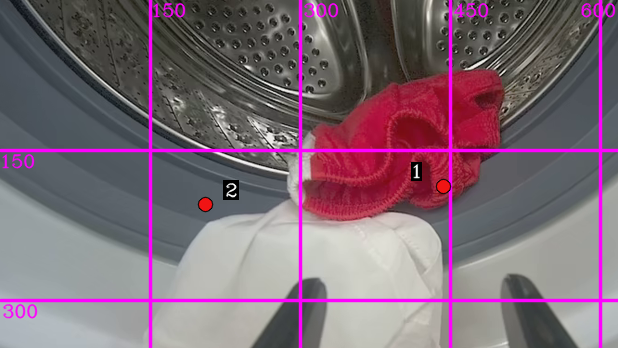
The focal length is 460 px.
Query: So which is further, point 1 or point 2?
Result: point 2
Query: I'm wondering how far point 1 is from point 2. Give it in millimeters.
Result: 123
